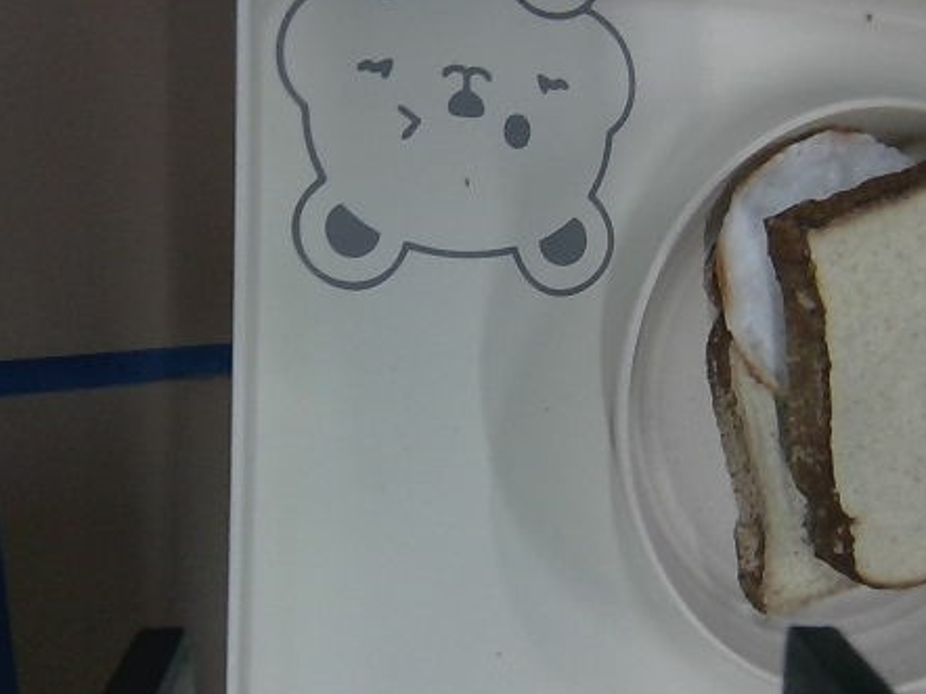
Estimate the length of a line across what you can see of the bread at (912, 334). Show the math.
Physical size ≈ 13.1 cm
Edges: (910, 167), (916, 582)
Size in the image = sqrt((916 - 910)^2 + (582 - 167)^2) = 415 px
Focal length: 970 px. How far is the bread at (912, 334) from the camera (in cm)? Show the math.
Distance = focal length * physical size / size in the image = 970 * 13.1 / 415 = 30.6 cm
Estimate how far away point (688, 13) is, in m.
0.306
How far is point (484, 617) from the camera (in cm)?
30.3
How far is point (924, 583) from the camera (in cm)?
31.3
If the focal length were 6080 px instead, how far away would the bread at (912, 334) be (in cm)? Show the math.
Distance = focal length * physical size / size in the image = 6080 * 13.1 / 415 = 191.9 cm
